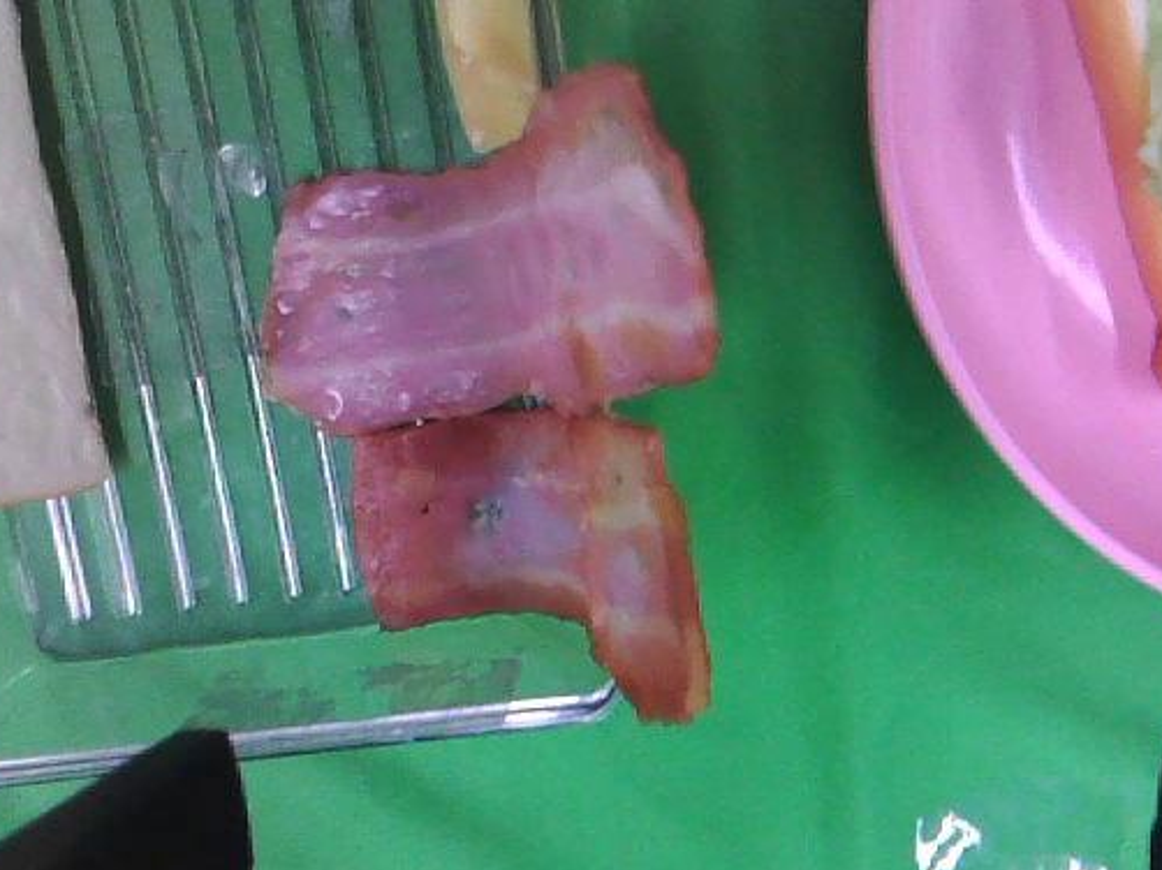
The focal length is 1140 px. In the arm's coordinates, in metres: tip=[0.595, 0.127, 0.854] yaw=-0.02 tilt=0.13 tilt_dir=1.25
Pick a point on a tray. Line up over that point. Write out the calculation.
Tray: at (188, 591)
Going straight down, the gripper lands at: (686, 675)
Offset right in the image ≈ -0.099 m
Offset up in the image ≈ -0.016 m (measured in the arm's xy plane; from this camera angle, the point appears above the landing spot)
Image right, in the arm's axes = (cos(yaw), sin(yaw)) = (cos(-0.02), sin(-0.02)) = (1.000, -0.020)
Image up, in the arm's axes = (-sin(yaw), cos(yaw)) = (0.020, 1.000)
Move = offset right · image right + offset up · image up = -0.099 · (1.000, -0.020) + (-0.016) · (0.020, 1.000) = (-0.099, -0.014) m
Target = tip + move = (0.595, 0.127) + (-0.099, -0.014) = (0.496, 0.113) m
Distance to move = √((-0.099)² + (-0.014)²) = 0.100 m
Lined up to begin with (within 0.02 m)? 0.100 ≥ 0.02, so no
